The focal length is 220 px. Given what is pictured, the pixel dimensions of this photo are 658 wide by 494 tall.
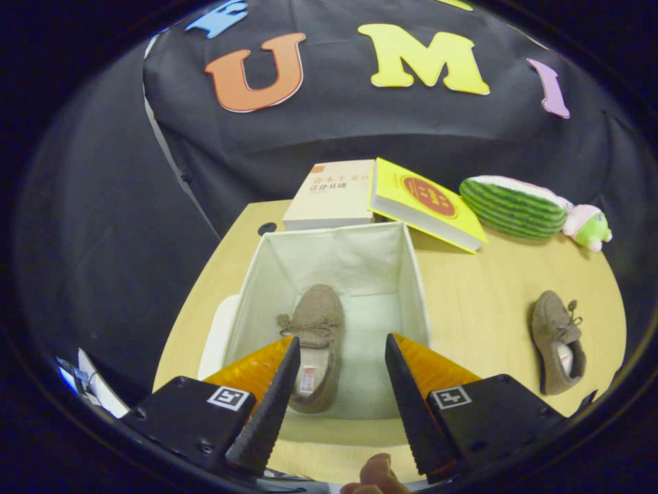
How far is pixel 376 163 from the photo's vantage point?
1.438 ft

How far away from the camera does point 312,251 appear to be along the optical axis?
11.80 inches

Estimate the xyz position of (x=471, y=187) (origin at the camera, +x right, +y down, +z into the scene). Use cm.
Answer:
(33.7, -16.5, 42.9)

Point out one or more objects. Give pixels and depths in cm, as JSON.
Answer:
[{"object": "table", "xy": [486, 302], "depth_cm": 31.1}, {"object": "open storage box", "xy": [414, 274], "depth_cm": 21.1}]

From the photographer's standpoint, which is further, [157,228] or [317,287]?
[157,228]

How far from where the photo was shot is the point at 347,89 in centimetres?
47.1

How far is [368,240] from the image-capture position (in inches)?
11.05

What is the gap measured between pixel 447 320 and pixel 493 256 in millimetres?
225

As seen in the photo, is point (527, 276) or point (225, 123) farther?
point (225, 123)

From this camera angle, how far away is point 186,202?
2.441ft

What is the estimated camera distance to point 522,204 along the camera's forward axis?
0.332 metres

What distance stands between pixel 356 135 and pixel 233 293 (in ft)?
1.908

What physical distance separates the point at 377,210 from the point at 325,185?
156mm

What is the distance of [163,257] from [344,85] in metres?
0.886

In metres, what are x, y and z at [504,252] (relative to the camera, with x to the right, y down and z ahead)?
(0.406, 0.012, 0.391)

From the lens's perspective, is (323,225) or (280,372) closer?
(280,372)

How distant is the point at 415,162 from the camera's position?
1.949ft

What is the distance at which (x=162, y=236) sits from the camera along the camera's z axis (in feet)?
2.092
